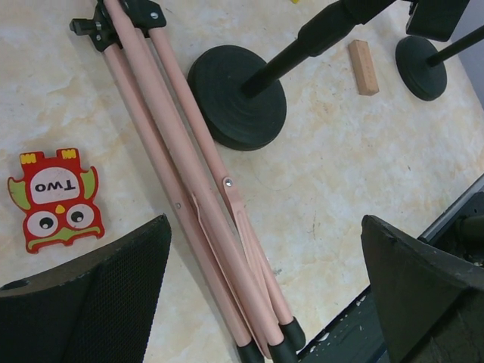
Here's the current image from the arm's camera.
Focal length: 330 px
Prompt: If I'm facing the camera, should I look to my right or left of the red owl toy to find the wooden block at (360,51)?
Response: left

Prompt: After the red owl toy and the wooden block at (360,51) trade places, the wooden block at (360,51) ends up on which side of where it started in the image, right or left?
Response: left

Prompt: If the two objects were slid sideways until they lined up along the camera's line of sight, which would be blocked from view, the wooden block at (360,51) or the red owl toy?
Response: the wooden block

